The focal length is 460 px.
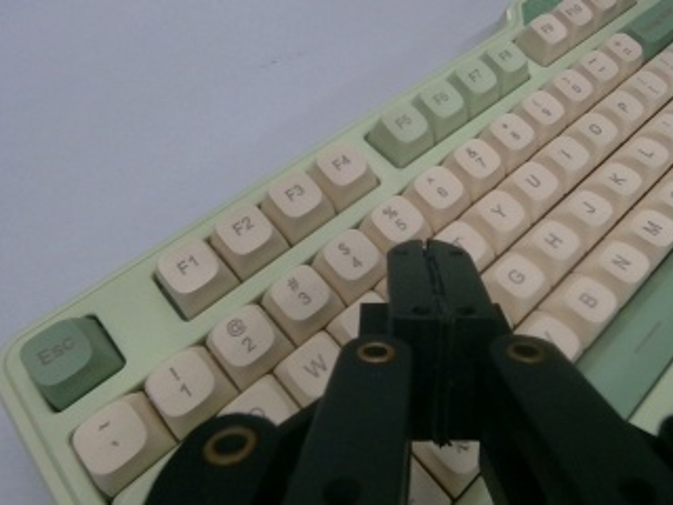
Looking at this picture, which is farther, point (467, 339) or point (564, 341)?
point (564, 341)

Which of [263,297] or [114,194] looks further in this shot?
[114,194]

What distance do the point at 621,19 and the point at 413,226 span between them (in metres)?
0.157

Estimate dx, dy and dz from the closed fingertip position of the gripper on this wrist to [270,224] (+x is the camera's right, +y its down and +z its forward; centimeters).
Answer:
(-3.9, -1.6, 2.8)

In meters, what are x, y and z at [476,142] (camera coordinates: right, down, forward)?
(0.049, -0.039, 0.156)

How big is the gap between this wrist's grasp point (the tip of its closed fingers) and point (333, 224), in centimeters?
4.5

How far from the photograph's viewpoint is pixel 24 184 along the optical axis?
208mm

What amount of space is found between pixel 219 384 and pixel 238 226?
0.150ft

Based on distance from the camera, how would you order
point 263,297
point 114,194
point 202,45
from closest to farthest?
point 263,297, point 114,194, point 202,45

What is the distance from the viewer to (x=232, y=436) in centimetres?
6.2

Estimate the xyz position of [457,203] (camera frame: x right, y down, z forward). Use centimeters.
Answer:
(4.0, -1.6, 14.6)

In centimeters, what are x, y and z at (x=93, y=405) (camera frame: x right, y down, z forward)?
(-6.3, 4.0, 12.4)

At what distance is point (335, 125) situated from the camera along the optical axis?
0.214m

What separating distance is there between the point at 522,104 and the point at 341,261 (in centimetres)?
9.4

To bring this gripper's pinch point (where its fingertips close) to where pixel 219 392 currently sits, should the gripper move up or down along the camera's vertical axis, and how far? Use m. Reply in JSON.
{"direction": "down", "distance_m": 0.028}

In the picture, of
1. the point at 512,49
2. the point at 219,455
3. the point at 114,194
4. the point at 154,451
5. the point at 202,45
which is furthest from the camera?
the point at 202,45

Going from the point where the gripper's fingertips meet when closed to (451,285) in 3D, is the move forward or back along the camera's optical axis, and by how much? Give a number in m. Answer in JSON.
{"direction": "back", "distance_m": 0.029}

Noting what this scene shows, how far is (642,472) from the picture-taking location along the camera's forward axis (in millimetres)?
46

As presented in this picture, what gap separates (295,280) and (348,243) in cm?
2.0

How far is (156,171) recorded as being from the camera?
207 millimetres

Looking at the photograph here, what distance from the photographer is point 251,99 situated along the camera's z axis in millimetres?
227

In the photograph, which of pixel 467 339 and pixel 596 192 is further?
pixel 596 192

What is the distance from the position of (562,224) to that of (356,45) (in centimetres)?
15.9

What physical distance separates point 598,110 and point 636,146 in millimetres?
20

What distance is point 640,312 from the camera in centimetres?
12.5

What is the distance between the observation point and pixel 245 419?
0.209 feet

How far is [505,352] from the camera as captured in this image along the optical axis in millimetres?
68
